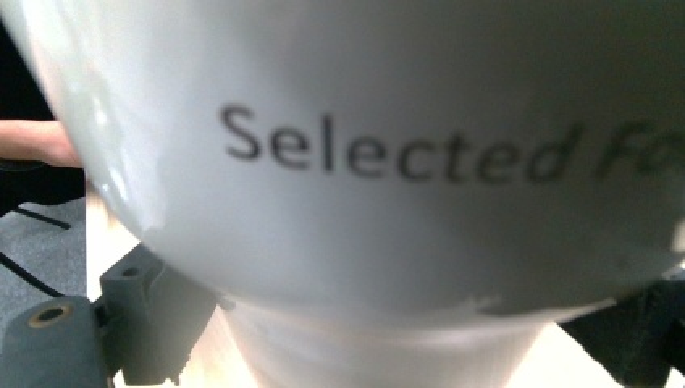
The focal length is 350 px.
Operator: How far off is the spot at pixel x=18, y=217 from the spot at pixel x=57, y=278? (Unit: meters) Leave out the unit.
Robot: 0.55
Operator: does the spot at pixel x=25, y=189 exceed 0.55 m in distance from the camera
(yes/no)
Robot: Yes
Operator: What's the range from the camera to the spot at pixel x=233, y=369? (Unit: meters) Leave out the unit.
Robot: 0.24
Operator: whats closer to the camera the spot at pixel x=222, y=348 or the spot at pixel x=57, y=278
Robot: spot at pixel x=222, y=348
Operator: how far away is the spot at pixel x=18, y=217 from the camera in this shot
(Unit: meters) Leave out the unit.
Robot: 1.53
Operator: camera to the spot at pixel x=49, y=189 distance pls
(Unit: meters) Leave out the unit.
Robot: 1.30
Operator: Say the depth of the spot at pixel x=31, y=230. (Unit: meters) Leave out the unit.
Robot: 1.45
